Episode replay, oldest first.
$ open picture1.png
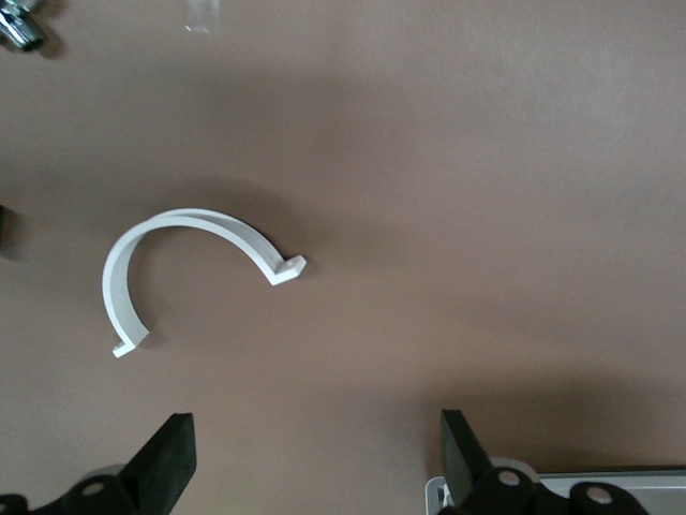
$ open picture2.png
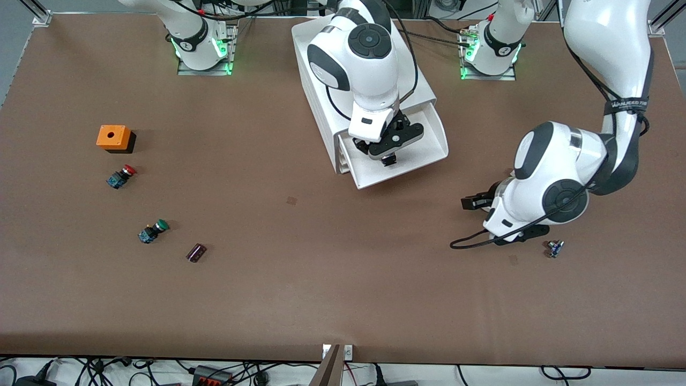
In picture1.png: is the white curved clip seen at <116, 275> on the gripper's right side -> No.
